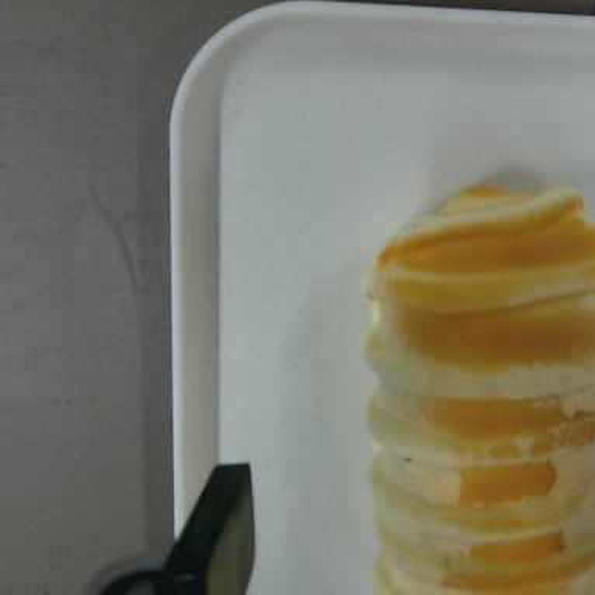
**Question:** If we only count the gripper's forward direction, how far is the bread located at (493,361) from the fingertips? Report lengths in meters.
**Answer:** 0.01 meters

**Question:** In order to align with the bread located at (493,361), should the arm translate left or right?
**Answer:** right

